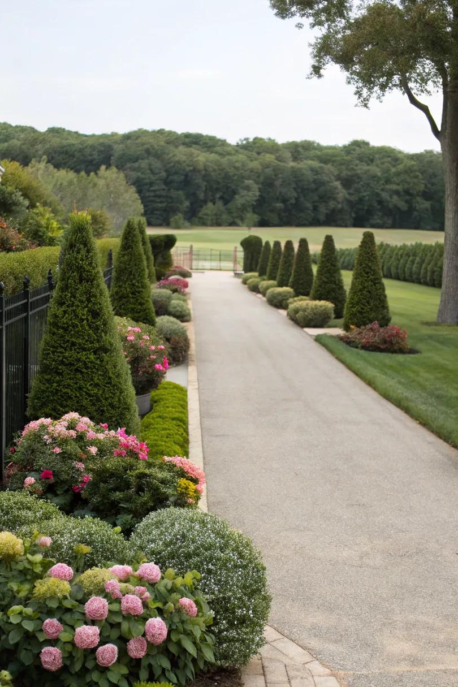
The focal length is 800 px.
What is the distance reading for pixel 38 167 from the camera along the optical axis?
58.3 meters

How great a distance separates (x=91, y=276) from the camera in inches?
335

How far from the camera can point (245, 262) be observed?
178ft

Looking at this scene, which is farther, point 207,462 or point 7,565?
point 207,462

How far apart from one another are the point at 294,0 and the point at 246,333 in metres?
10.7

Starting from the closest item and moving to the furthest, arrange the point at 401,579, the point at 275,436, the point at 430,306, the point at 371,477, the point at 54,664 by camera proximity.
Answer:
the point at 54,664 → the point at 401,579 → the point at 371,477 → the point at 275,436 → the point at 430,306

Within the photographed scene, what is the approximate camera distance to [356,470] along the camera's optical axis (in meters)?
10.1

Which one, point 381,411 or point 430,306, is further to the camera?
point 430,306

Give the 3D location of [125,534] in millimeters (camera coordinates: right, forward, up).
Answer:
(-802, 6181, -1474)

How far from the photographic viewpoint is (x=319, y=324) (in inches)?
1012

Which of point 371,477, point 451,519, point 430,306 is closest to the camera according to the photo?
point 451,519

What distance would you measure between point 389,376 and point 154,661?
1349cm

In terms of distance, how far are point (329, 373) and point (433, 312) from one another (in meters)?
13.7

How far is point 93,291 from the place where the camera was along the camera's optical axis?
27.8 feet

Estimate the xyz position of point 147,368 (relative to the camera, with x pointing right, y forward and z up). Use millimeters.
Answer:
(-1325, 12963, -413)

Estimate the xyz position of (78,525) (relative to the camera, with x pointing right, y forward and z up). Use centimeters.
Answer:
(-100, 533, -121)

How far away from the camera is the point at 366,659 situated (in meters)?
5.23

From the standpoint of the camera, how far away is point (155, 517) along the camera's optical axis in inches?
222

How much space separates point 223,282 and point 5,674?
45048mm

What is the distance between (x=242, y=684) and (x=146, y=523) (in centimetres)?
129

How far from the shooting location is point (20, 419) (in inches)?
340

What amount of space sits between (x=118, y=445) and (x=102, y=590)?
3.19 m

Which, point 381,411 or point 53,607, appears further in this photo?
point 381,411
